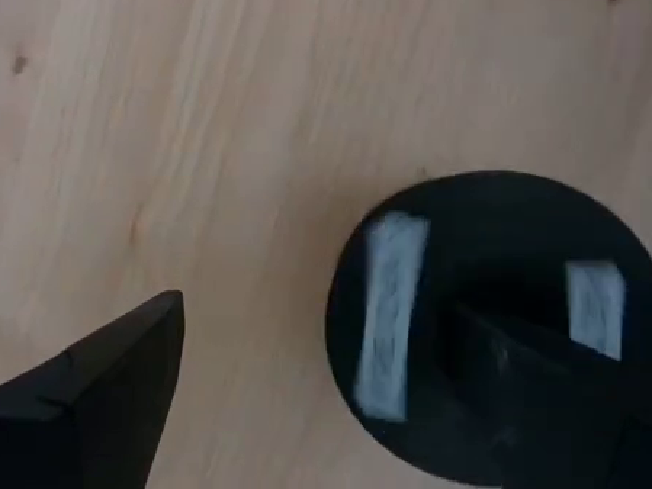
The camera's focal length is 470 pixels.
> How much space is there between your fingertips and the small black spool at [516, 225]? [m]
0.048
